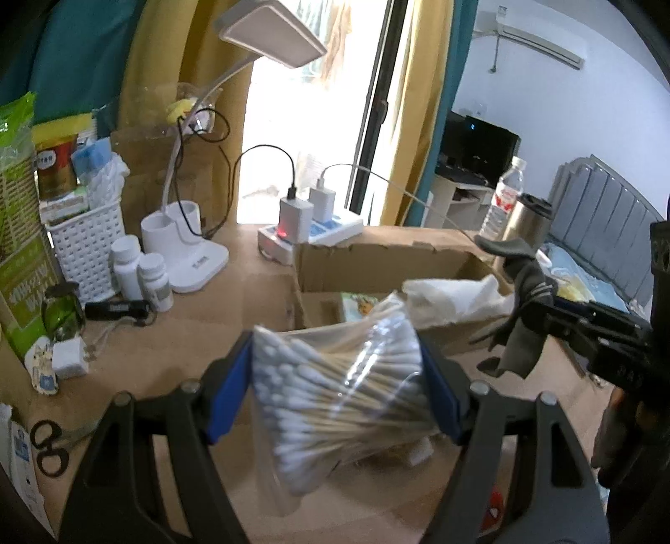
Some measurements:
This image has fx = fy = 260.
> Find the depth of the surface at <274, 449>. Tell me briefly.
Estimated at 3 inches.
> How do the surface at <402, 138> and the surface at <324, 449> compare, which is closer to the camera? Answer in a sentence.
The surface at <324, 449> is nearer.
> Which of these two is further from the camera: the surface at <363, 377>, the surface at <204, 331>? Tell me briefly.
Probably the surface at <204, 331>.
> How far off is the surface at <388, 122> from the surface at <363, 377>? Tell me briefly.
roughly 48 inches
